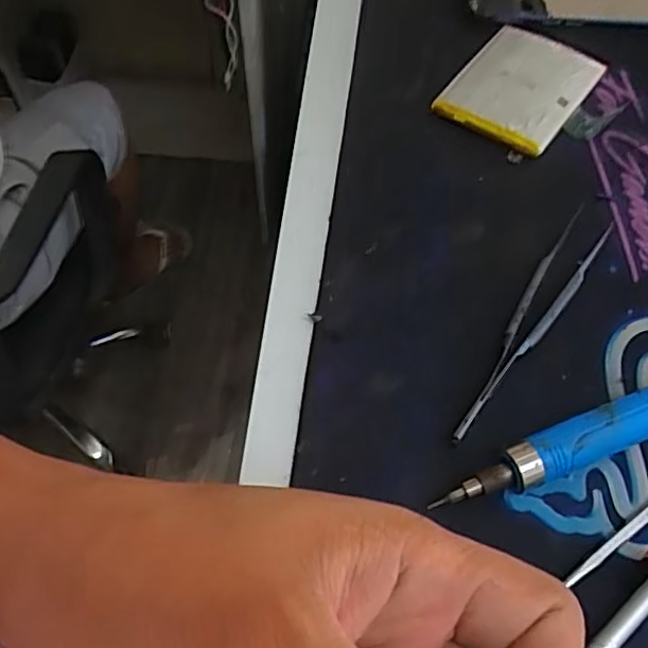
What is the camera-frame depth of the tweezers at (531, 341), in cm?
27.9
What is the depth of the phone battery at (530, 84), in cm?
34.4
